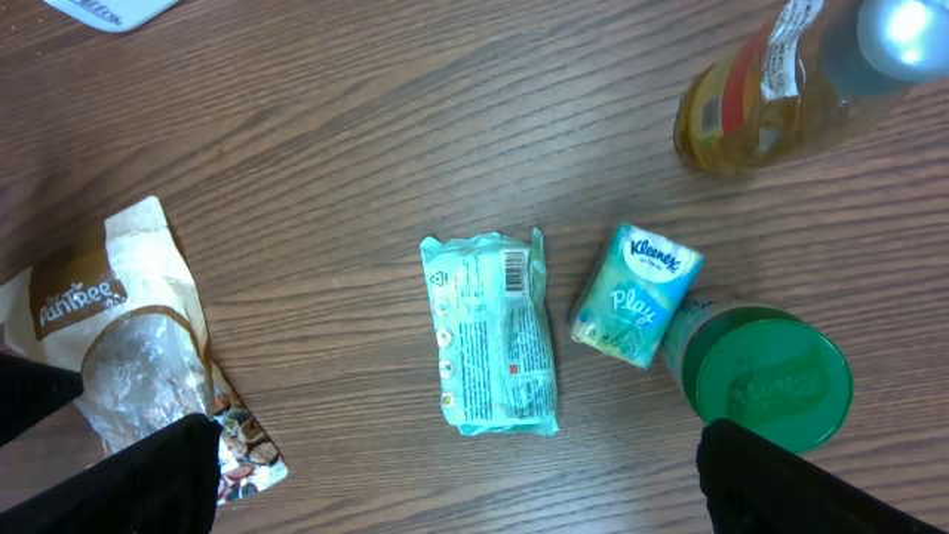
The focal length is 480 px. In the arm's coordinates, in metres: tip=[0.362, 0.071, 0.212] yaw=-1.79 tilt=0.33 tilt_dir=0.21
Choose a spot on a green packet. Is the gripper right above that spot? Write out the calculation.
Green packet: at (485, 269)
Going straight down, the gripper lands at: (518, 282)
Error right in the image ≈ -0.020 m
Error up in the image ≈ 0.007 m
Image right, in the arm's axes = (cos(yaw), sin(yaw)) = (cos(-1.79), sin(-1.79)) = (-0.217, -0.976)
Image up, in the arm's axes = (-sin(yaw), cos(yaw)) = (0.976, -0.217)
Move = error right × image right + error up × image up = -0.020 × (-0.217, -0.976) + 0.007 × (0.976, -0.217) = (0.011, 0.018) m
New position = tip + move = (0.362, 0.071) + (0.011, 0.018) = (0.373, 0.089) m
Distance to move = √(0.011² + 0.018²) = 0.021 m
Lined up (within 0.02 m)? 0.021 ≥ 0.02, so no
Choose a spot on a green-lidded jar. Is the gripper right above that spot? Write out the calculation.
Green-lidded jar: at (759, 370)
Going straight down, the gripper lands at: (518, 282)
Error right in the image ≈ 0.112 m
Error up in the image ≈ -0.026 m
Image right, in the arm's axes = (cos(yaw), sin(yaw)) = (cos(-1.79), sin(-1.79)) = (-0.217, -0.976)
Image up, in the arm's axes = (-sin(yaw), cos(yaw)) = (0.976, -0.217)
Move = error right × image right + error up × image up = 0.112 × (-0.217, -0.976) + (-0.026) × (0.976, -0.217) = (-0.050, -0.104) m
New position = tip + move = (0.362, 0.071) + (-0.050, -0.104) = (0.312, -0.033) m
Distance to move = √((-0.050)² + (-0.104)²) = 0.115 m
Lined up (within 0.02 m)? 0.115 ≥ 0.02, so no
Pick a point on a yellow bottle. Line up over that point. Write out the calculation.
Yellow bottle: at (819, 74)
Going straight down, the gripper lands at: (518, 282)
Error right in the image ≈ 0.098 m
Error up in the image ≈ 0.087 m
Image right, in the arm's axes = (cos(yaw), sin(yaw)) = (cos(-1.79), sin(-1.79)) = (-0.217, -0.976)
Image up, in the arm's axes = (-sin(yaw), cos(yaw)) = (0.976, -0.217)
Move = error right × image right + error up × image up = 0.098 × (-0.217, -0.976) + 0.087 × (0.976, -0.217) = (0.064, -0.115) m
New position = tip + move = (0.362, 0.071) + (0.064, -0.115) = (0.426, -0.044) m
Distance to move = √(0.064² + (-0.115)²) = 0.132 m
Already lined up (within 0.02 m)? 0.132 ≥ 0.02, so no
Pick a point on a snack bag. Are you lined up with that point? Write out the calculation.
Snack bag: at (100, 306)
Going straight down, the gripper lands at: (518, 282)
Error right in the image ≈ -0.320 m
Error up in the image ≈ -0.033 m
Image right, in the arm's axes = (cos(yaw), sin(yaw)) = (cos(-1.79), sin(-1.79)) = (-0.217, -0.976)
Image up, in the arm's axes = (-sin(yaw), cos(yaw)) = (0.976, -0.217)
Move = error right × image right + error up × image up = -0.320 × (-0.217, -0.976) + (-0.033) × (0.976, -0.217) = (0.037, 0.319) m
New position = tip + move = (0.362, 0.071) + (0.037, 0.319) = (0.399, 0.390) m
Distance to move = √(0.037² + 0.319²) = 0.321 m
Lined up (within 0.02 m)? 0.321 ≥ 0.02, so no
